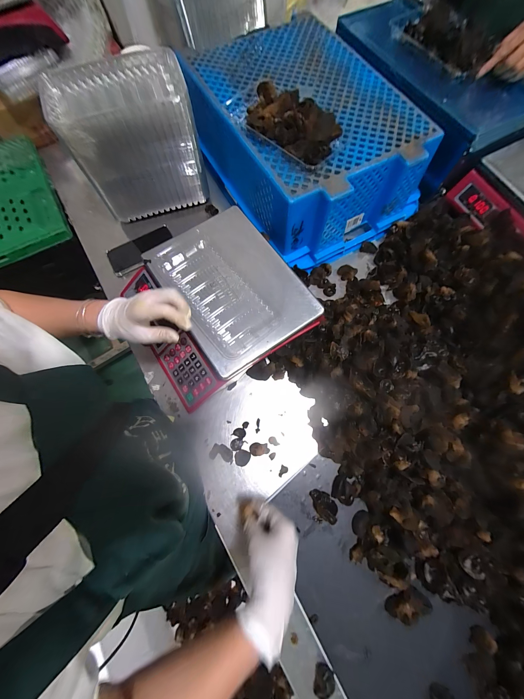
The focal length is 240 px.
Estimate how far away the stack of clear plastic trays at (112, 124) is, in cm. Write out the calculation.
Edges: (103, 59), (143, 219)
True span ≈ 35.8 cm
Span in pixels = sqrt((143 - 103)^2 + (219 - 59)^2) = 165 px
Distance = focal length * true span / span in pixels = 240 * 35.8 / 165 = 52.1 cm
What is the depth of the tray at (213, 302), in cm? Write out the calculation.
Edges: (166, 246), (252, 348)
True span ≈ 23.8 cm
Span in pixels = sqrt((252 - 166)^2 + (348 - 246)^2) = 133 px
Distance = focal length * true span / span in pixels = 240 * 23.8 / 133 = 42.9 cm
